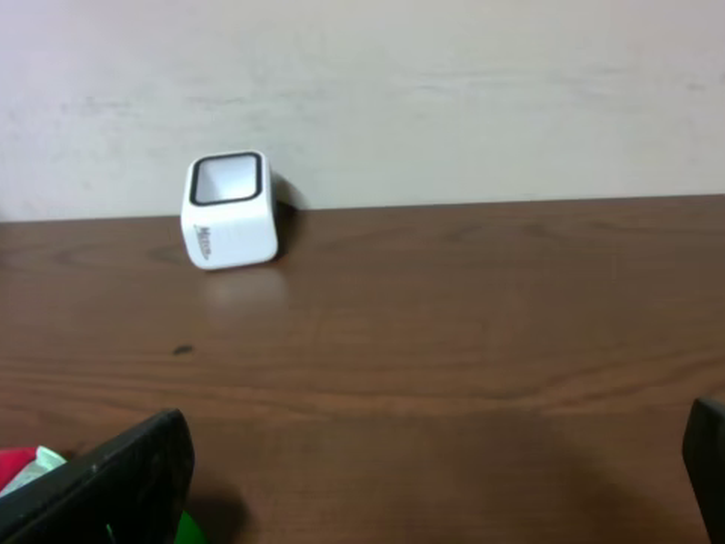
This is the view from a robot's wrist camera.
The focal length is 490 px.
If this image were rotated 180 degrees, which side of the white barcode scanner would the gripper be on, right or left? Left
Sweeping your eyes across from the left edge, would the white barcode scanner be seen before or after the midpoint? Before
